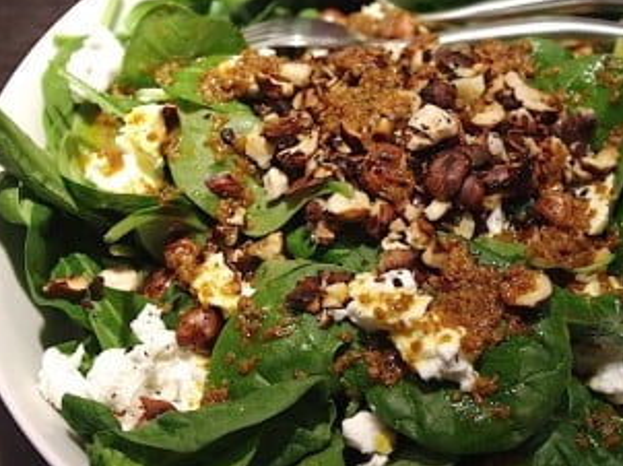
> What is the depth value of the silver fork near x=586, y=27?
47.9 cm.
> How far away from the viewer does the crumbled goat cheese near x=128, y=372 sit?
41.1 cm.
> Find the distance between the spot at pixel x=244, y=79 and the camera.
44.9 cm.
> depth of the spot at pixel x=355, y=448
40.4 cm.
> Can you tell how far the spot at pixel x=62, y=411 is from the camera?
40.7 cm.
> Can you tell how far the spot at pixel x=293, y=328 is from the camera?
40.3 cm.
